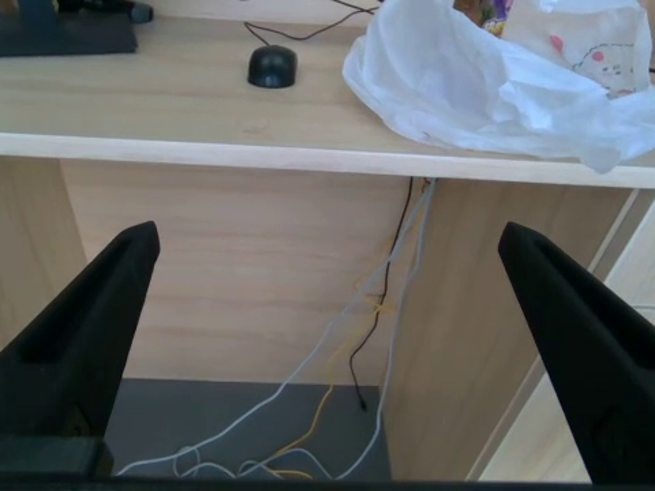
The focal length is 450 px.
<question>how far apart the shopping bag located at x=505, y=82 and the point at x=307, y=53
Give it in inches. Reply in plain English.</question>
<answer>My estimate is 14.8in.</answer>
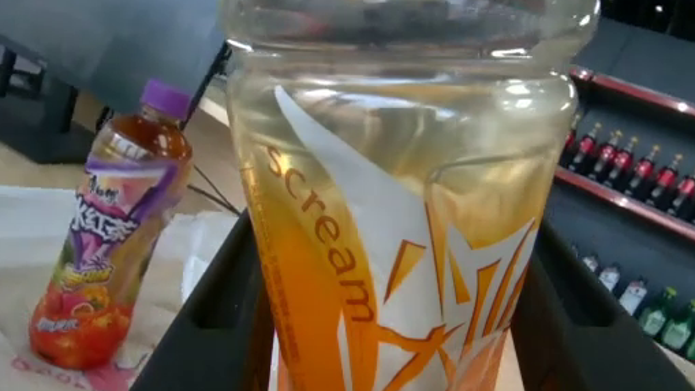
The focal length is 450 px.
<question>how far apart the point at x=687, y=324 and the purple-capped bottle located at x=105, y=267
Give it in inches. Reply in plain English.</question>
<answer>My estimate is 72.4in.</answer>
